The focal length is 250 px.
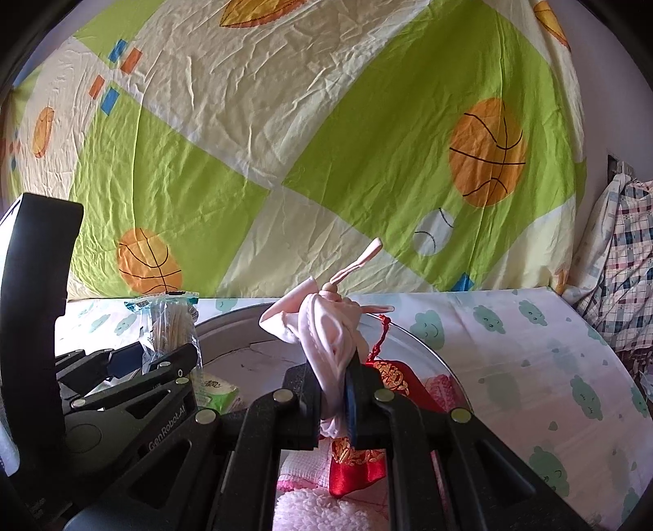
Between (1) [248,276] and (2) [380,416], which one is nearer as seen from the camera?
(2) [380,416]

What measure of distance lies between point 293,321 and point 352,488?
0.10 metres

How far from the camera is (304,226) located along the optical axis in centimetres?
33.3

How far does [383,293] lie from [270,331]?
0.27m

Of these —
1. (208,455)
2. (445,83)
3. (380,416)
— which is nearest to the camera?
(208,455)

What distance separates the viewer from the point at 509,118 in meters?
0.23

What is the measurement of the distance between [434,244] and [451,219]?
0.143ft

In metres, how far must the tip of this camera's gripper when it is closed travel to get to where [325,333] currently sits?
0.03

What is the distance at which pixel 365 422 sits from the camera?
69mm

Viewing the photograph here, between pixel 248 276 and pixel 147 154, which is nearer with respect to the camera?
pixel 147 154

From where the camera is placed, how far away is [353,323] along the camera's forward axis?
11.4 cm

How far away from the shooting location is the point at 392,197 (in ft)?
1.02

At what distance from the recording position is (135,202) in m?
0.28

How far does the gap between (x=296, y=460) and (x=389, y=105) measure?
364 millimetres

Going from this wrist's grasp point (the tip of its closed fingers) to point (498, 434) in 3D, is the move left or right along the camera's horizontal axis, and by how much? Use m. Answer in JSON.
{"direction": "right", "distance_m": 0.149}

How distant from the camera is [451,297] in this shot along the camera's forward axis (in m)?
0.35

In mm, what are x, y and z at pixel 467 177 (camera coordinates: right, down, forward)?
(185, -139, 279)

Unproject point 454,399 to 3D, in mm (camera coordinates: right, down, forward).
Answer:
(82, 77, 137)

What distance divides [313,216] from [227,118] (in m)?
0.17

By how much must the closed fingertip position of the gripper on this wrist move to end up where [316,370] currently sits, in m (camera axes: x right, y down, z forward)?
(-0.006, -0.002, -0.036)

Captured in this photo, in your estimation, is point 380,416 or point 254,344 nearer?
point 380,416

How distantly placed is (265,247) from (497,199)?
0.34 metres

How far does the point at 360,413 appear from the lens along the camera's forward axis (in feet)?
0.23

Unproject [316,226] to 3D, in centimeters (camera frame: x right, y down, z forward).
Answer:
(-1.8, -7.4, 33.4)

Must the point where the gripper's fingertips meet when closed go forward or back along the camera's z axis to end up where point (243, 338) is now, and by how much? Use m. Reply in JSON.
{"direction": "forward", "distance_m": 0.130}

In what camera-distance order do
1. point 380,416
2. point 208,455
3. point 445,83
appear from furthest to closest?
point 445,83
point 380,416
point 208,455

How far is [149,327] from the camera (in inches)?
5.63
